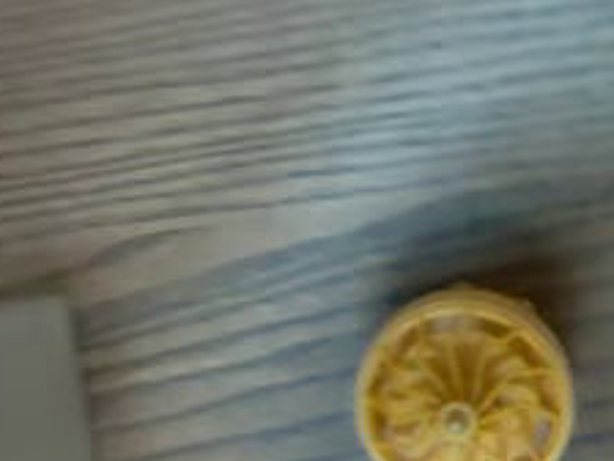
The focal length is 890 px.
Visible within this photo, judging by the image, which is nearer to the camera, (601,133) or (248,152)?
(601,133)

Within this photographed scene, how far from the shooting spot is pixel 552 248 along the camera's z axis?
0.707 ft

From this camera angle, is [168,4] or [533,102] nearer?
[533,102]

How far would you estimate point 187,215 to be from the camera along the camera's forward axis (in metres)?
0.238

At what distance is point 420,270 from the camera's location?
22.4 centimetres

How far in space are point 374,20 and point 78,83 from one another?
7.8cm

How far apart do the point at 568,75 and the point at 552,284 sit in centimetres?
5.1

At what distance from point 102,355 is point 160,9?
0.300ft

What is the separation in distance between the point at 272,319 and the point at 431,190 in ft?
0.175

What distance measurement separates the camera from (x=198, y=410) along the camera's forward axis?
24.2 centimetres

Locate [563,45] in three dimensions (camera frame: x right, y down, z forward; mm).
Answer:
(62, -44, 212)

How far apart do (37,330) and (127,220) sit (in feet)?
0.118

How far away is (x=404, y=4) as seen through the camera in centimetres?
22.1

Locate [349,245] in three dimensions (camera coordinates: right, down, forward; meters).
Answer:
(0.012, 0.004, 0.228)

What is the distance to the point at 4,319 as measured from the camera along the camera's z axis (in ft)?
0.723

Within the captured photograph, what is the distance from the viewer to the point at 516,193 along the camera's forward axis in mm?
217

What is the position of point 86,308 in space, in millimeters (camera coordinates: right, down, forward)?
(-58, 21, 247)

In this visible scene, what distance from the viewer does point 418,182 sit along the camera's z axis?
0.731 feet

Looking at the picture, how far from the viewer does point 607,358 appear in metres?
0.214
